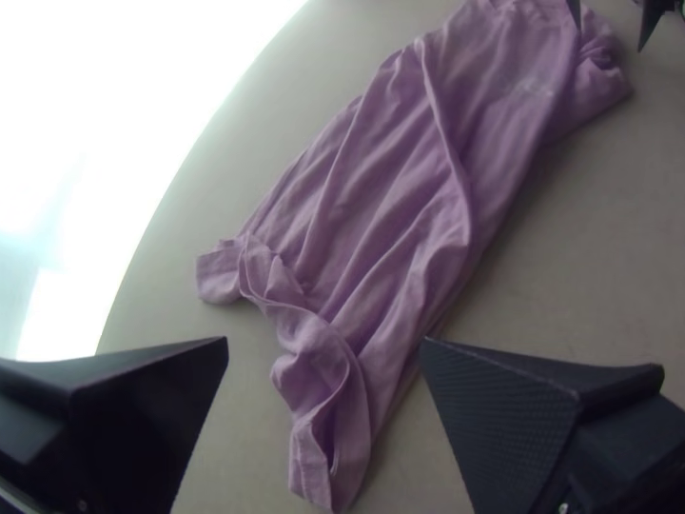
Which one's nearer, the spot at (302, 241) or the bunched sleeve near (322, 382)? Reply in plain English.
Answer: Looks like the bunched sleeve near (322, 382).
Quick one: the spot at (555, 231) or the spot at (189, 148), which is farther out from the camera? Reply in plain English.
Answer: I think the spot at (189, 148).
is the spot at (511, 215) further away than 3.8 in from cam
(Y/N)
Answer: Y.
